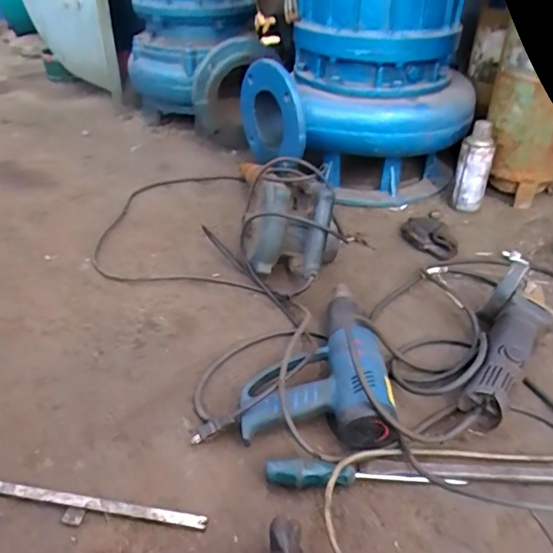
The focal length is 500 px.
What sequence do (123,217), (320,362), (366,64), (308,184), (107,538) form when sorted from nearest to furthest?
(107,538), (320,362), (308,184), (366,64), (123,217)

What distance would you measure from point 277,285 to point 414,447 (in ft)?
1.132

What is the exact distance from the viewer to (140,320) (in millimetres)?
783

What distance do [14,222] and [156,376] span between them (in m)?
0.539

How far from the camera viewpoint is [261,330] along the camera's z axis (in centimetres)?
75.3

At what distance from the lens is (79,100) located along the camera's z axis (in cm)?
163.2

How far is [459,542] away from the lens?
1.661 feet

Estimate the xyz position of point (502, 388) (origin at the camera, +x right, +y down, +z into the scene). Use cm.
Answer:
(27.0, 13.4, 59.9)

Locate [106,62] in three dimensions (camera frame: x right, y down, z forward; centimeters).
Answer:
(-51.1, -64.4, 150.8)

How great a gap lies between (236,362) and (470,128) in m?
0.679

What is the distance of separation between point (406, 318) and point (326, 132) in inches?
15.17

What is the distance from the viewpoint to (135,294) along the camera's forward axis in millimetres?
829

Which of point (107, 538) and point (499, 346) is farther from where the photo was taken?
point (499, 346)

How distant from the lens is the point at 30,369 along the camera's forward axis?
0.702 m

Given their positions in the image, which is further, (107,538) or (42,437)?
(42,437)

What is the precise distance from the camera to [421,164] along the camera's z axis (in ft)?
3.773

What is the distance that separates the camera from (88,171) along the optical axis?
1.214m

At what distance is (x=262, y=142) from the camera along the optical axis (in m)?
1.024

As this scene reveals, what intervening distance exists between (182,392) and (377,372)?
256 mm

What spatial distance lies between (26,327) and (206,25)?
2.539ft

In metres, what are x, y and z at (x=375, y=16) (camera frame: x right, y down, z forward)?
(0.170, -0.445, 0.858)

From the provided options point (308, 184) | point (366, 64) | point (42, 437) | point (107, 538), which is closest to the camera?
point (107, 538)
